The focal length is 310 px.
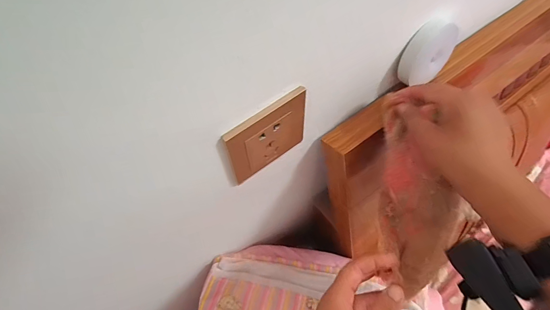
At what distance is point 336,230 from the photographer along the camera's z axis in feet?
1.65

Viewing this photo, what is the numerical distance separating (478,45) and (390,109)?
20.9cm

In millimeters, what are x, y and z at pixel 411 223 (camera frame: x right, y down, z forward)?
(153, 76, 347)

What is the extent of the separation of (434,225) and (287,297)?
23.2 centimetres

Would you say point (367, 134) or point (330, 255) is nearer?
point (367, 134)

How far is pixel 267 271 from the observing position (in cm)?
45.7

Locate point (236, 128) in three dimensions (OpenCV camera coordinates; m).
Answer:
(-0.032, -0.022, 0.256)

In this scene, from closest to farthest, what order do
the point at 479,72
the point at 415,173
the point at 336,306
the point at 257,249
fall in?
1. the point at 336,306
2. the point at 415,173
3. the point at 257,249
4. the point at 479,72

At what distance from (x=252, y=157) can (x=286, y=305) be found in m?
0.26

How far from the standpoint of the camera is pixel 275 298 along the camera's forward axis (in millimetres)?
446

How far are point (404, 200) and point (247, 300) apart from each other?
261 millimetres

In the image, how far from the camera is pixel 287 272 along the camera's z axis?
46.2 cm

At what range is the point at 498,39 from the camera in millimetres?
449

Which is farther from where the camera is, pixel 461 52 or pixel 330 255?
pixel 330 255

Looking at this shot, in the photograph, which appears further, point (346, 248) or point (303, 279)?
point (346, 248)

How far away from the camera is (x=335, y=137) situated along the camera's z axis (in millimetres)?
361

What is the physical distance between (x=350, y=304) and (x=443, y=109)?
0.647 feet

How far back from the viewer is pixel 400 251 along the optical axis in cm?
34.6

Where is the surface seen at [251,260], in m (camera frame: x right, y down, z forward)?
(-0.035, 0.156, 0.457)

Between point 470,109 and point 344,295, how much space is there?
0.20m

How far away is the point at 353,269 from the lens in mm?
291

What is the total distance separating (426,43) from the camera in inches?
13.69

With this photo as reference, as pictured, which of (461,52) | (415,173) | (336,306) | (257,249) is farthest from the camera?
(257,249)
